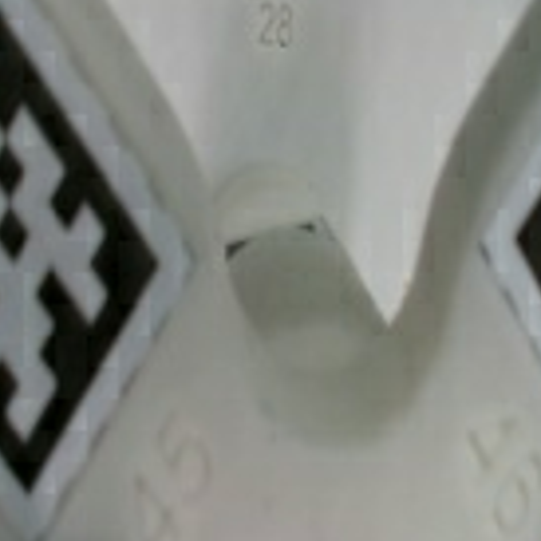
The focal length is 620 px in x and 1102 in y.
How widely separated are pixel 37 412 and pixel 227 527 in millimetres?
21

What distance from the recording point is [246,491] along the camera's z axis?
67 mm

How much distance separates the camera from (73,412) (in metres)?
0.06

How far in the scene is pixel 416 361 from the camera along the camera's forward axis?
0.07 m

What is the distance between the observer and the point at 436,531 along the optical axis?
0.07 metres

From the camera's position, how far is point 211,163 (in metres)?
0.17

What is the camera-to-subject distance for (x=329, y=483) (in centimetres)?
6.7

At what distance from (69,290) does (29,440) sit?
10 millimetres

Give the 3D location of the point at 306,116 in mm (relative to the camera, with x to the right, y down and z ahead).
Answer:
(10, -24, 173)

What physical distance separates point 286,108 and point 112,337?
0.12 meters

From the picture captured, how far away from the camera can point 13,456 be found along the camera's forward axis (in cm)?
6.4

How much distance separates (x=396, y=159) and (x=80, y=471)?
0.421 ft

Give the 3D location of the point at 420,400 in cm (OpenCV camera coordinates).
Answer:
(1.6, 0.8, 6.6)

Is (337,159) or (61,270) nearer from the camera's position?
(61,270)

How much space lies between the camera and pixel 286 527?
0.07 meters

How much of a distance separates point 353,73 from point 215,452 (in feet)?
0.39

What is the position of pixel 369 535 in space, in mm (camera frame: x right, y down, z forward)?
(11, 16, 68)

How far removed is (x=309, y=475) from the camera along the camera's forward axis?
0.219ft
